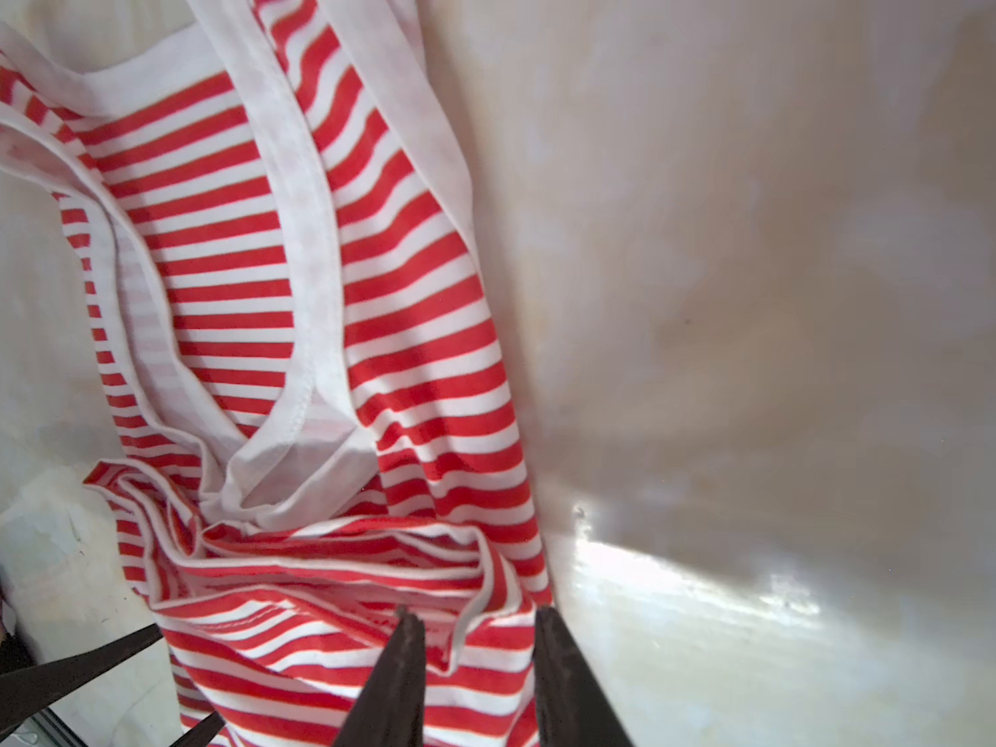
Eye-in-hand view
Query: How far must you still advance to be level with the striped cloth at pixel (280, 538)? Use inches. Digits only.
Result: 1.8
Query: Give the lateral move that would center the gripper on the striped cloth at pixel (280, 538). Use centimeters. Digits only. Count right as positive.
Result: -6.2
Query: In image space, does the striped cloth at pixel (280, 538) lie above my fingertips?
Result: yes
